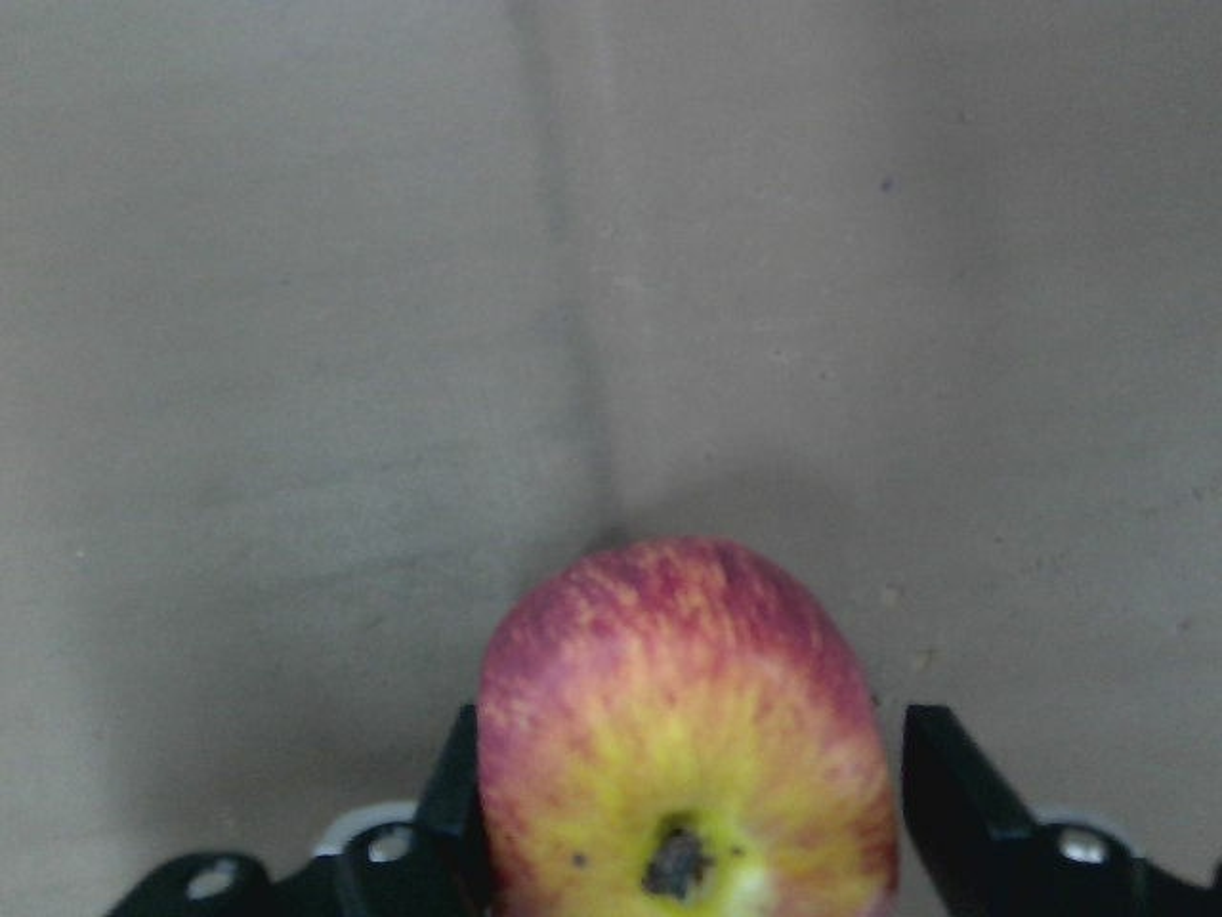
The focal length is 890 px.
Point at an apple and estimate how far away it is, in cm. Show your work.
Position in the image: (680, 749)
Edges: (478, 727), (875, 727)
Apparent size = 875 - 478 = 397 px
Physical size ≈ 5.7 cm
Distance = focal length * physical size / apparent size = 890 * 5.7 / 397 = 12.8 cm
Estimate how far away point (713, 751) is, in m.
0.119
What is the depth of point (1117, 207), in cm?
16.5
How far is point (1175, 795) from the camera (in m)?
0.168
